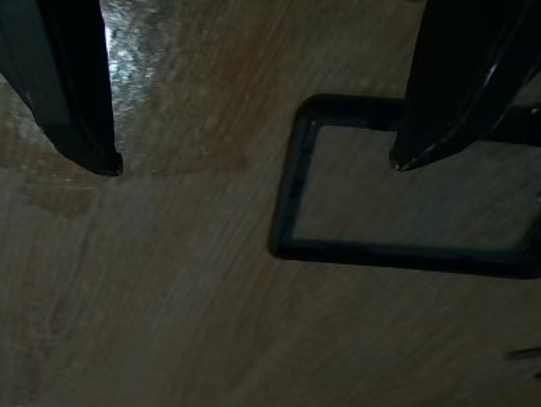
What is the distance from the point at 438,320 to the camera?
0.806 feet

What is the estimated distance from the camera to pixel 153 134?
0.557ft

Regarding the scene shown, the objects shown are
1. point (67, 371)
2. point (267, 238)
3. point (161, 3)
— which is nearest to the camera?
point (161, 3)

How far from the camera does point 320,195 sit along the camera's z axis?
0.628 feet

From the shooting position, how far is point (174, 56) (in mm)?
154

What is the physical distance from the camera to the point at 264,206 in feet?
0.633

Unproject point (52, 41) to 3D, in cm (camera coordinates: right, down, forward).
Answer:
(-2.8, -2.1, 6.9)

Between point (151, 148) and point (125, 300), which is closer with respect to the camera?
point (151, 148)

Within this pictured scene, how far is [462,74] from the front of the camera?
0.087 meters

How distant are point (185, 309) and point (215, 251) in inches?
1.51

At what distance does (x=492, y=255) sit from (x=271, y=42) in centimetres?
12.4

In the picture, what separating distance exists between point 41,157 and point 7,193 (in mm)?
21

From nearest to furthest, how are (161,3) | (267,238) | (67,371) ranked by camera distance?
(161,3), (267,238), (67,371)

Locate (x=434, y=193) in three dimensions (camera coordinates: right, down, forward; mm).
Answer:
(55, -3, 195)

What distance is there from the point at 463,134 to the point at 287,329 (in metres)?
0.166

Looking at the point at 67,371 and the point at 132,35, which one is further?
the point at 67,371

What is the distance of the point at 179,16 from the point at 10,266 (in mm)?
121

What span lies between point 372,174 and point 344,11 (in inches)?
2.24

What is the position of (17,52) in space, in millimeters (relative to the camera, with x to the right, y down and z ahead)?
(-33, -20, 70)

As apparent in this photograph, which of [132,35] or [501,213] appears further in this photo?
[501,213]

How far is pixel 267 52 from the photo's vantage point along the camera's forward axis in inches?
6.11

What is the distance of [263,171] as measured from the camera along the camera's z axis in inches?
7.20

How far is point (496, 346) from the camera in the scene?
0.262 metres
